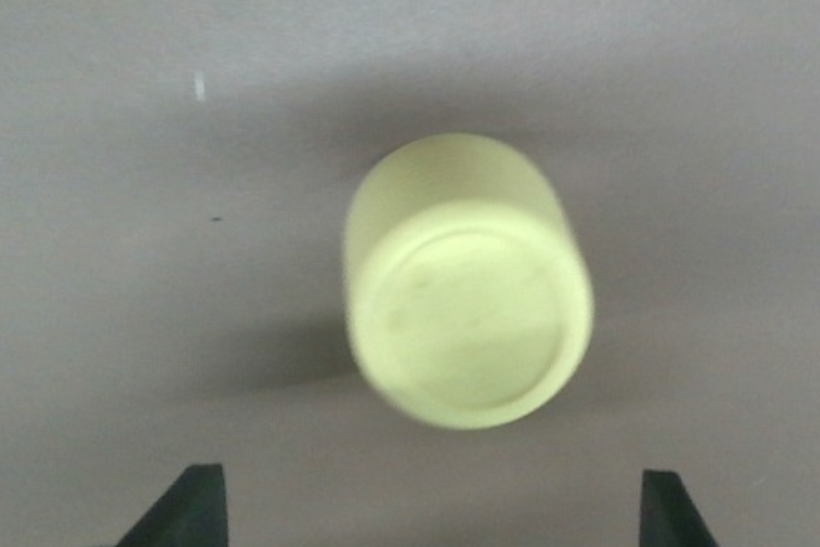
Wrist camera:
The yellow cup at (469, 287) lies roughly 0.048 m from the fingertips.
